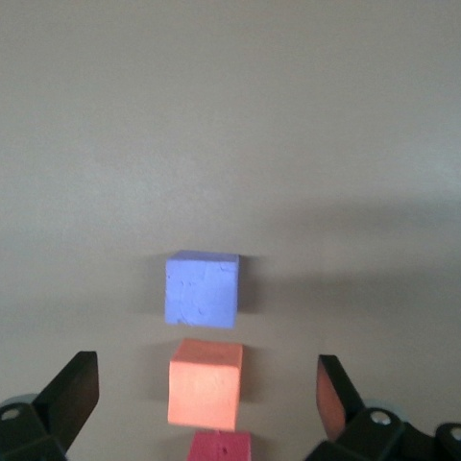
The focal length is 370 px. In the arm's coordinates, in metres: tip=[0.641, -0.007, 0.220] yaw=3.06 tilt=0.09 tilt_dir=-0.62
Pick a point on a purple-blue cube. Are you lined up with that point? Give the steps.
Purple-blue cube: at (202, 289)
Where the gripper would land: (234, 297)
Gap right in the picture ≈ -0.028 m
Gap up in the picture ≈ 0.007 m
Picture right, in the arm's axes = (cos(yaw), sin(yaw)) = (cos(3.06), sin(3.06)) = (-0.997, 0.082)
Picture up, in the arm's axes = (-sin(yaw), cos(yaw)) = (-0.082, -0.997)
Move = gap right × picture right + gap up × picture up = -0.028 × (-0.997, 0.082) + 0.007 × (-0.082, -0.997) = (0.027, -0.009) m
Target = tip + move = (0.641, -0.007) + (0.027, -0.009) = (0.668, -0.016) m
Distance to move = √(0.027² + (-0.009)²) = 0.028 m
Lined up (within 0.02 m)? 0.028 ≥ 0.02, so no
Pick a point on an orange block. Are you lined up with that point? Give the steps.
Orange block: at (205, 385)
Where the gripper would land: (234, 297)
Gap right in the picture ≈ -0.028 m
Gap up in the picture ≈ -0.082 m
Picture right, in the arm's axes = (cos(yaw), sin(yaw)) = (cos(3.06), sin(3.06)) = (-0.997, 0.082)
Picture up, in the arm's axes = (-sin(yaw), cos(yaw)) = (-0.082, -0.997)
Move = gap right × picture right + gap up × picture up = -0.028 × (-0.997, 0.082) + (-0.082) × (-0.082, -0.997) = (0.035, 0.079) m
Target = tip + move = (0.641, -0.007) + (0.035, 0.079) = (0.676, 0.072) m
Distance to move = √(0.035² + 0.079²) = 0.086 m
Lined up (within 0.02 m)? 0.086 ≥ 0.02, so no
